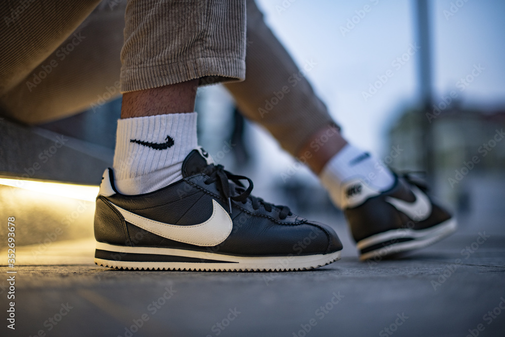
- object width the black leather upper at pixel (x=200, y=208): 10.5 cm
- true width of the white nike swoosh at pixel (x=187, y=232): 5.9 cm
- the white sock at pixel (x=152, y=151) z distance from camera: 46.1 cm
- width of the white sock at pixel (x=152, y=151) in scene: 9.8 cm
- depth at the black shoe laces at pixel (x=239, y=189): 50.0 cm
- object length the black sneaker at pixel (x=205, y=226): 28.9 cm
